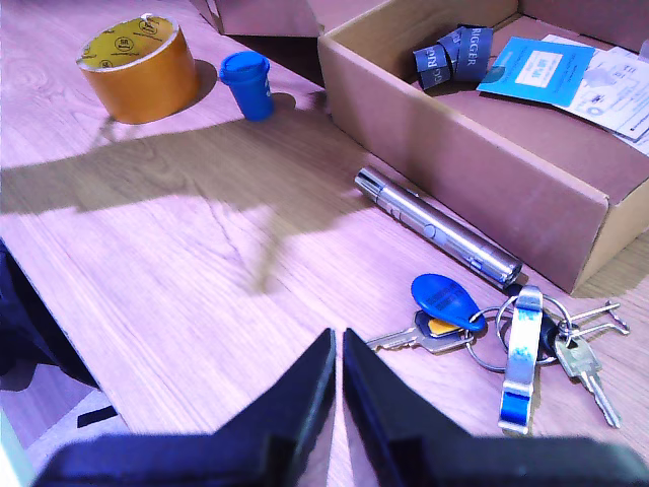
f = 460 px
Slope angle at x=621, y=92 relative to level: 0 deg
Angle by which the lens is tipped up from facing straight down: 39 deg
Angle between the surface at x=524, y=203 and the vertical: 1 deg
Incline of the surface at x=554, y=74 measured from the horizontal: 2 deg
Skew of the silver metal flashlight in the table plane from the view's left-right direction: 49 deg
